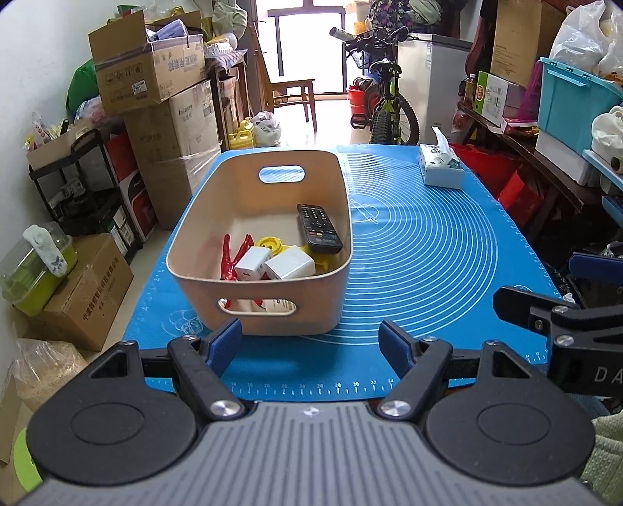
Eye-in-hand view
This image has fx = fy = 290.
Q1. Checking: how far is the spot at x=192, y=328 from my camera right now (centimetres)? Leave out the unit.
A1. 35.9

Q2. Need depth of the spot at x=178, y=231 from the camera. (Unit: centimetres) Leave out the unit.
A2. 31.8

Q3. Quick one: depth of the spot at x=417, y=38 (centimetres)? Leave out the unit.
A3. 131.9

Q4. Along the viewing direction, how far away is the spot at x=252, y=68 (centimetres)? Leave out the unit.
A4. 178.5

